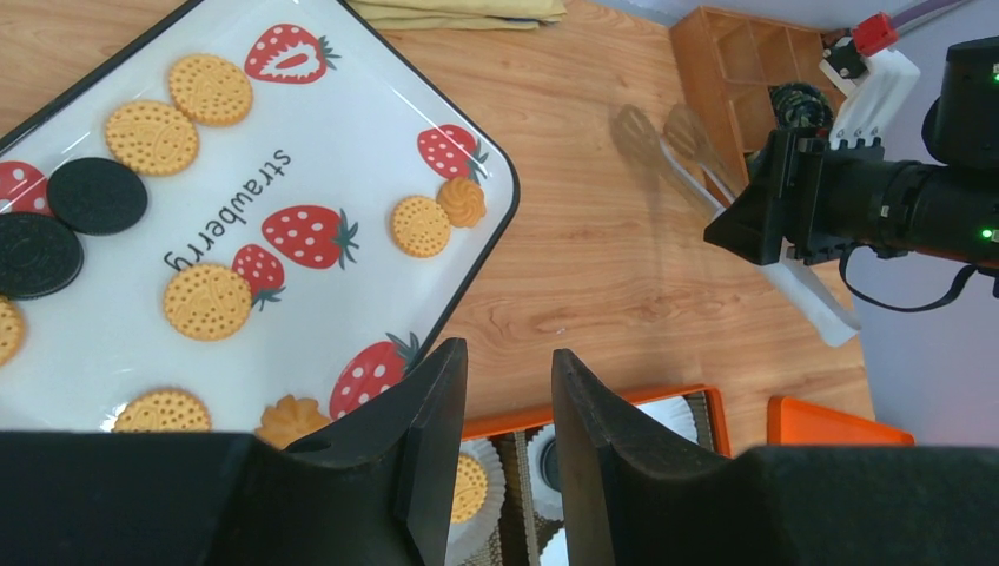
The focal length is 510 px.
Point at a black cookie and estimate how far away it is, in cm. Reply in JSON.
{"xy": [98, 197], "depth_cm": 29.3}
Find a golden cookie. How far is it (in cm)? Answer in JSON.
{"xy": [206, 300], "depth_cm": 31.3}
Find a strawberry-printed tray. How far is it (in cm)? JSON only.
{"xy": [351, 140], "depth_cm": 38.6}
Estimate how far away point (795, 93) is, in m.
0.614
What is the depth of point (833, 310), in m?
0.389
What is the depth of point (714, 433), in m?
0.474
